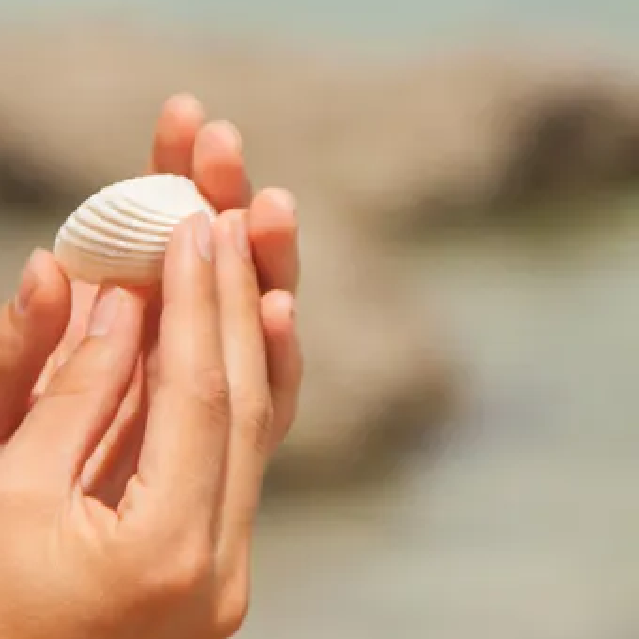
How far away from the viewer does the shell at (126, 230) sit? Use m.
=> 0.46 m
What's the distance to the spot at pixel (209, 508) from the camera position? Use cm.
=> 41 cm
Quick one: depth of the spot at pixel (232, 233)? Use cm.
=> 45 cm
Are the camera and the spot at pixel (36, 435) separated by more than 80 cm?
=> no
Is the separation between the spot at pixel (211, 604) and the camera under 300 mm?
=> no
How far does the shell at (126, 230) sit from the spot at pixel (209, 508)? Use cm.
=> 8 cm
